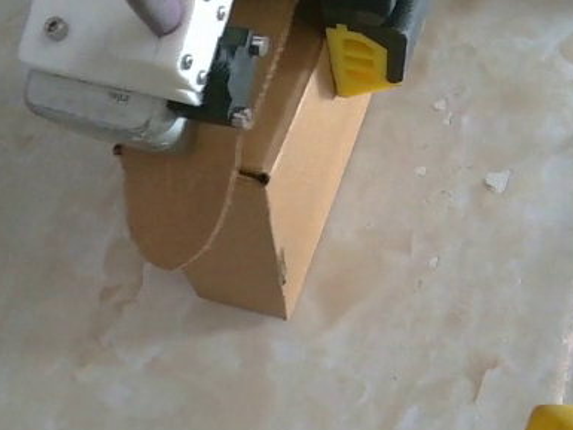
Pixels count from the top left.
What's the camera's distance to the point at [226, 162]? Measure in inches. Round it.

6

Which one is deeper in the image, the point at [130, 240] or the point at [237, 57]?

point at [130, 240]

depth of the point at [359, 280]
Measure in inches. Round it.

13

The point at [226, 162] and the point at [359, 280]: distance? Measure in inches. Round it.

7

Give me the range from the camera to the point at [405, 51]. Measure in inches. Round it.

7

